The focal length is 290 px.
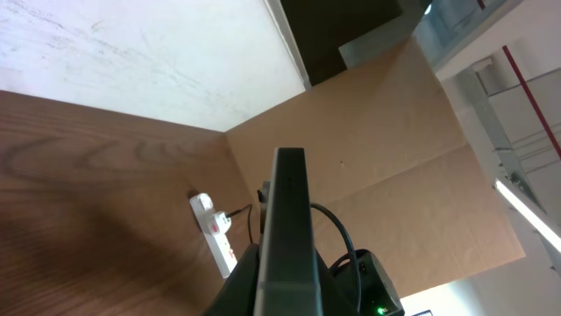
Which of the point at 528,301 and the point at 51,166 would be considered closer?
the point at 51,166

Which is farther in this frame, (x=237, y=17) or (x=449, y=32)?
(x=449, y=32)

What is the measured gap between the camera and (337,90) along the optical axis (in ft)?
3.36

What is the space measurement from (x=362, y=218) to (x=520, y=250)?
49.4cm

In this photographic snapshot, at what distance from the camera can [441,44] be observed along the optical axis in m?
2.88

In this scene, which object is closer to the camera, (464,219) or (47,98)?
(47,98)

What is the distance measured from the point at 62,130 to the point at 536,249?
396.2cm

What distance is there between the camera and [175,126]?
78.0 centimetres

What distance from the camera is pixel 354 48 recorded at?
1016 mm

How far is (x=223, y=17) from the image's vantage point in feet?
1.42

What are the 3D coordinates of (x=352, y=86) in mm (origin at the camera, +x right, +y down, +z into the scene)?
(247, -256, 1012)

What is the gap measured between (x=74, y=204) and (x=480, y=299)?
12.526ft

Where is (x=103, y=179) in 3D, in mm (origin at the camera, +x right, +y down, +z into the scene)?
(-295, 35, 465)

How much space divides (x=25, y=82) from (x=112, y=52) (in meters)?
0.12

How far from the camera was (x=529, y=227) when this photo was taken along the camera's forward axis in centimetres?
291.4

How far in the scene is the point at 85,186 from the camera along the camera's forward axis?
42.5 cm

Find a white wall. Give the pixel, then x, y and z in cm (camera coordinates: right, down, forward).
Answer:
(132, 52), at (-21.9, -15.5, 41.1)

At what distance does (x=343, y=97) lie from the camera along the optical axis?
3.344 ft
